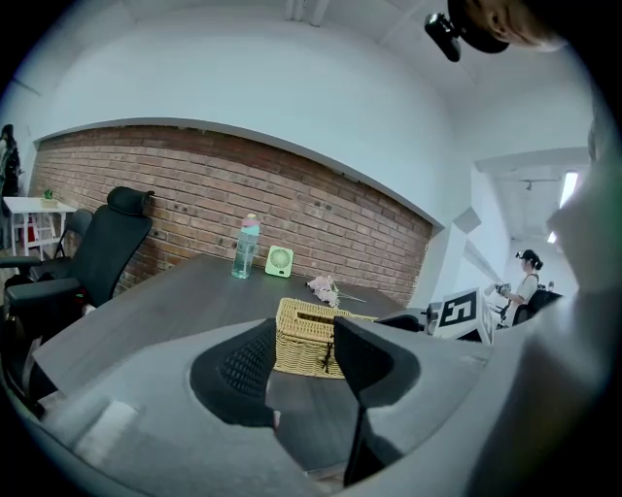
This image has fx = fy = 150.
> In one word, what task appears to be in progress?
Grasping
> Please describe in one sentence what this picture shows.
A wide-angle view from a gripper shows a dark table holding a woven basket, a water bottle, a small green fan-like device and a pink flower, with a brick wall and office chairs in the background.
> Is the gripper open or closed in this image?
It is open.
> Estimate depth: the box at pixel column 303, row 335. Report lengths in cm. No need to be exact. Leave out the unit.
22
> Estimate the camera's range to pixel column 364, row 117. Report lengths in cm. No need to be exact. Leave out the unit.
71
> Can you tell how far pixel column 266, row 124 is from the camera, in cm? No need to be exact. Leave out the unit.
59
